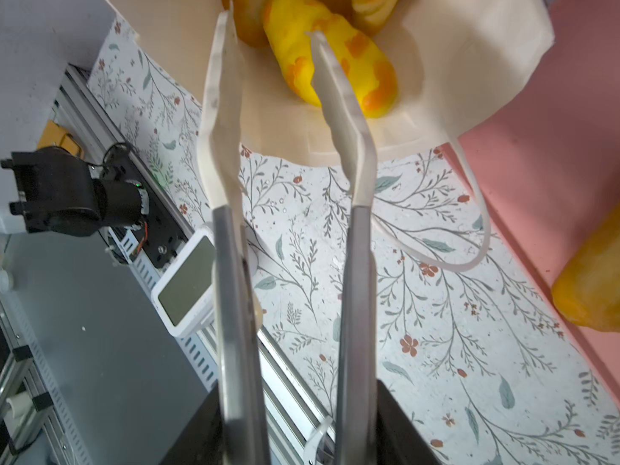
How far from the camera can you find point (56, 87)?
1.724 feet

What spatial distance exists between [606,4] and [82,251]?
731mm

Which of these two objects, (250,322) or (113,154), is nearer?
(250,322)

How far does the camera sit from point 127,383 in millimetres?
460

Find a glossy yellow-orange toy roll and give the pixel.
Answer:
[376, 82]

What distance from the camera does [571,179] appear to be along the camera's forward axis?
0.755 ft

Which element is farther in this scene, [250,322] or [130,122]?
[130,122]

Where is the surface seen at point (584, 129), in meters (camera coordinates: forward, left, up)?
(0.226, -0.211, 0.075)

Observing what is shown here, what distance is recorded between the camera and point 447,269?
0.884 feet

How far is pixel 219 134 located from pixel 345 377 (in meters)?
0.09

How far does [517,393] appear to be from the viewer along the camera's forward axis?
0.25 meters

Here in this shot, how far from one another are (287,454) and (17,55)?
71.5 centimetres

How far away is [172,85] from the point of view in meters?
0.41

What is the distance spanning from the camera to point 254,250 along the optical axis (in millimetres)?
355

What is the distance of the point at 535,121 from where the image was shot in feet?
0.78

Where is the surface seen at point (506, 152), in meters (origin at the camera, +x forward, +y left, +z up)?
(0.246, -0.166, 0.063)

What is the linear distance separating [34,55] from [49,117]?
0.11 metres

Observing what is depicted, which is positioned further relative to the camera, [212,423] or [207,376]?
[207,376]
